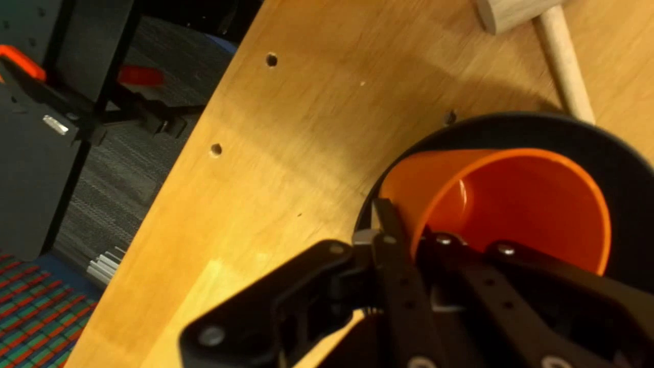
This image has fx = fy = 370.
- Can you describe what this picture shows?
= A black robot gripper is at an orange cup in a black bowl on a wooden table, with a wooden mallet-like object nearby.
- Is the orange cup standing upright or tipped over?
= The orange cup is tipped over at an angle.
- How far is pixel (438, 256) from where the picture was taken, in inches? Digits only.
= 4.7
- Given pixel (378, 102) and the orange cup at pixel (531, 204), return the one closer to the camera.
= orange cup at pixel (531, 204)
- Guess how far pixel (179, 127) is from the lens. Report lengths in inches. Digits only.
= 16.5
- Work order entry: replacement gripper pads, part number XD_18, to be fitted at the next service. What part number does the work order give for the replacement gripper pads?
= The part number is XD_18.
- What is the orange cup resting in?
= The orange cup is in a black bowl.
